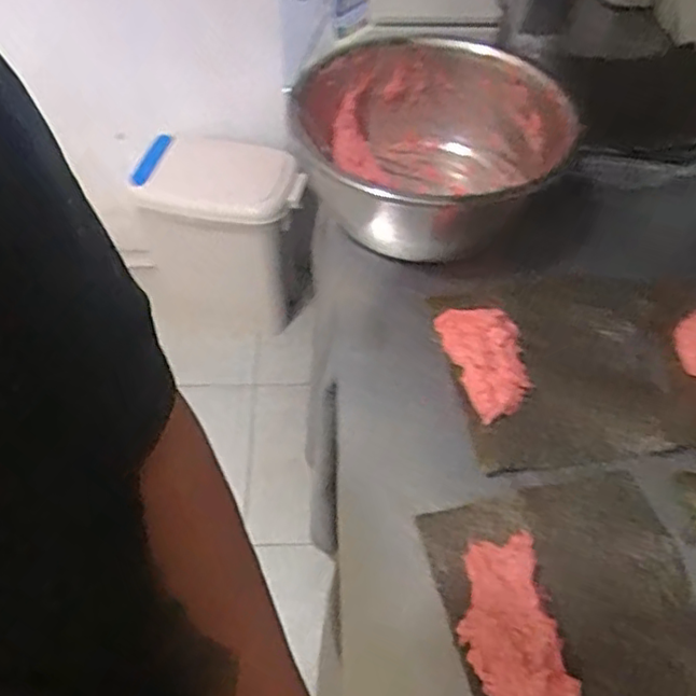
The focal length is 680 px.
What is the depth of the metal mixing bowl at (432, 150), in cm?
72.4
